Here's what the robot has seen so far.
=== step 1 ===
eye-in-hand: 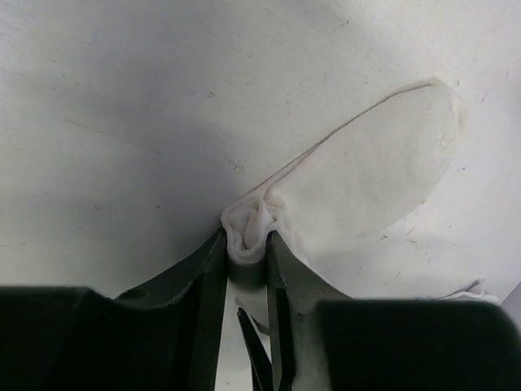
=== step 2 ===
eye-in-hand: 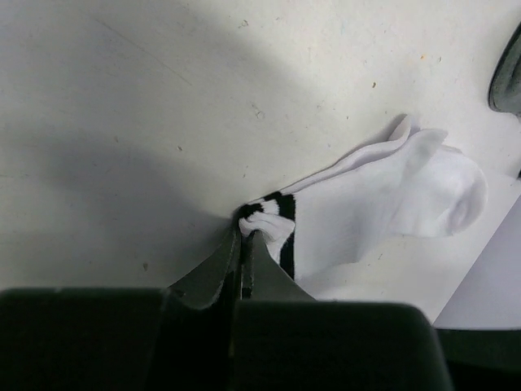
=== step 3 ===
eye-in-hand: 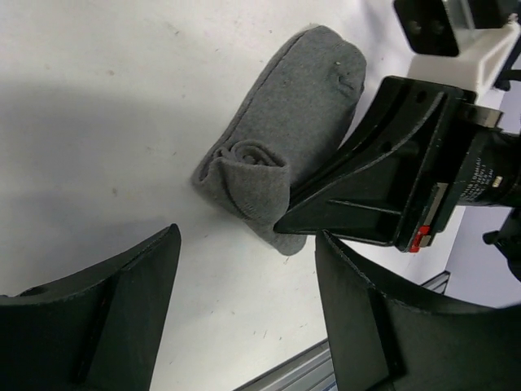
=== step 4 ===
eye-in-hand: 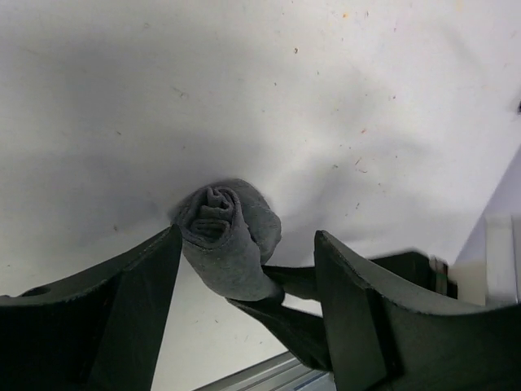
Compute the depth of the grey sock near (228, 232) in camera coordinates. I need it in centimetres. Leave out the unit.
17.3
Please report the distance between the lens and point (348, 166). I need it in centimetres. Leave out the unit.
27.2
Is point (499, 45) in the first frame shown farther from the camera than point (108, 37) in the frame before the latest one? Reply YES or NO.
YES
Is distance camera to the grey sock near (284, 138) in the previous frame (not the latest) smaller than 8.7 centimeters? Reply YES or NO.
NO
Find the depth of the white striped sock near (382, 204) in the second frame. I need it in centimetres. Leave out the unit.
22.4
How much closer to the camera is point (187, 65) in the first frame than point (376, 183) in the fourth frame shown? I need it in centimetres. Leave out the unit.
20.9
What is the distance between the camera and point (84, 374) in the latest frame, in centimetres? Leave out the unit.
7.1
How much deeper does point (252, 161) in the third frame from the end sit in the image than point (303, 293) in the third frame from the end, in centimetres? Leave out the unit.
6.2
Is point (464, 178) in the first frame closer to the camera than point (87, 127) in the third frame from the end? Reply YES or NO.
NO
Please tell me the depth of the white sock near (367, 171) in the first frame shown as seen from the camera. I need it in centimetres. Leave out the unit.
17.5
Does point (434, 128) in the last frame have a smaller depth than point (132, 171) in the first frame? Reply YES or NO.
NO
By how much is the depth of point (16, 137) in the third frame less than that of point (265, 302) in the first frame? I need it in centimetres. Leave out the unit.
4.6
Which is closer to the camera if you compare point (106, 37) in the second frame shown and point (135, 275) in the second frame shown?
point (106, 37) in the second frame shown
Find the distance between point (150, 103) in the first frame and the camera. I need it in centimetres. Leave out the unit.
10.5
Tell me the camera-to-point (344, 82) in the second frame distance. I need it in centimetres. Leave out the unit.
15.1
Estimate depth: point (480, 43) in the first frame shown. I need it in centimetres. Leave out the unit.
17.0
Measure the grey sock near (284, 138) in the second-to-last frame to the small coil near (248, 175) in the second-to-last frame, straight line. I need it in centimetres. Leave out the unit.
5.5
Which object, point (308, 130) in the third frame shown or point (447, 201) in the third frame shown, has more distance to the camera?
point (308, 130) in the third frame shown
